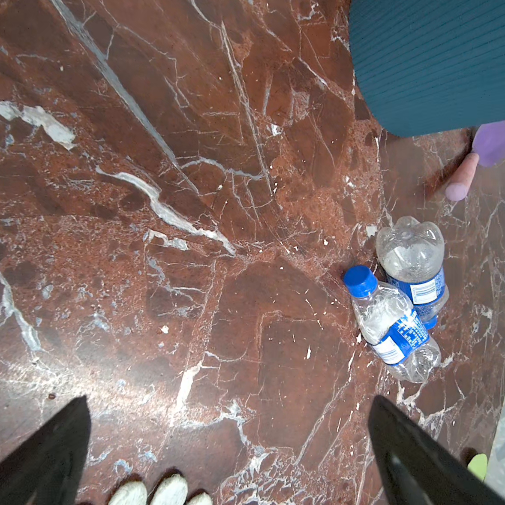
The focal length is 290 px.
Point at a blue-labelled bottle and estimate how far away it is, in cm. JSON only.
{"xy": [391, 327], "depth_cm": 32.7}
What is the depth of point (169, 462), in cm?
24.2
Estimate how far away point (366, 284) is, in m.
0.304
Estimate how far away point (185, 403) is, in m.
0.246
